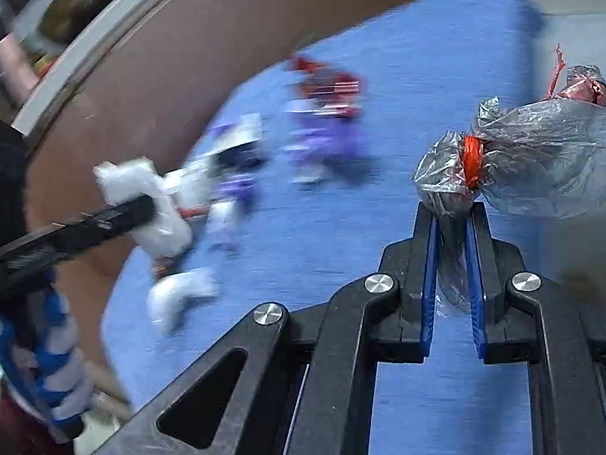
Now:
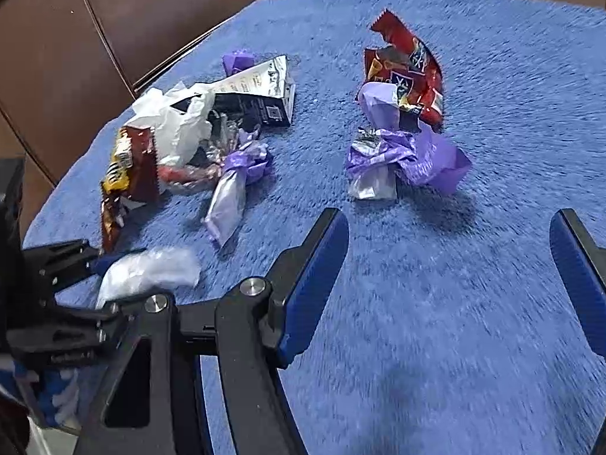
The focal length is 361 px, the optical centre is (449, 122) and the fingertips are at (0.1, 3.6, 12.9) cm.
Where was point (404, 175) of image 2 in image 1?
[331, 157]
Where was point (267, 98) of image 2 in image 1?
[247, 143]
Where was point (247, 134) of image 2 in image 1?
[240, 173]
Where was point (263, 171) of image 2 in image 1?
[251, 190]
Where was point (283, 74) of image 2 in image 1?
[256, 126]
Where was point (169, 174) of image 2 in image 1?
[189, 211]
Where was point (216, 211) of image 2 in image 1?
[222, 225]
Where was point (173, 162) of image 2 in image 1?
[195, 210]
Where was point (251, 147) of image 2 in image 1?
[239, 177]
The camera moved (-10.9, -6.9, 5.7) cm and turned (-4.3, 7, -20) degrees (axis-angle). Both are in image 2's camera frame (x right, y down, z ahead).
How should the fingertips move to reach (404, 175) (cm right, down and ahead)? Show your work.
Same point in image 1: (331, 157)
Lens distortion: small
Without the rotation = (331, 157) rotated by (4.3, -7, 20) degrees = (280, 79)
Shift in x = 280 - 404 = -124 px
Pixels from centre = 280 - 449 = -169 px
Depth = (focal length * move right - pixels from centre * move ahead) / shift = (361 * (-10.9) - (-169) * 5.7) / (-124) = (-3934.9 - (-963.3)) / (-124) = -2971.6 / (-124) = 24.0 cm
Right of the camera = (x - centre x) * depth / focal length = (404 - 449) * 24.0 / 361 = -3.0 cm
Down from the camera = (y - centre y) * depth / focal length = (175 - 122) * 24.0 / 361 = 3.5 cm
From the fingertips = (right, down, depth) - fingertips = (-3.0, 3.5, 24.0) - (0.1, 3.6, 12.9) = (-3.1, -0.1, 11.1) cm
Between the fingers? no
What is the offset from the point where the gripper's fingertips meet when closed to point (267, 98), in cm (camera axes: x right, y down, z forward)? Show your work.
Same point in image 1: (247, 143)
Lens distortion: too large to triangulate
Depth by eye: about 27.9 cm
Right of the camera: about -15.5 cm
Down from the camera: about -2.1 cm
From the fingertips = (right, down, depth) - fingertips = (-15.5, -2.1, 27.9) - (0.1, 3.6, 12.9) = (-15.6, -5.7, 15.0) cm
Between the fingers? no
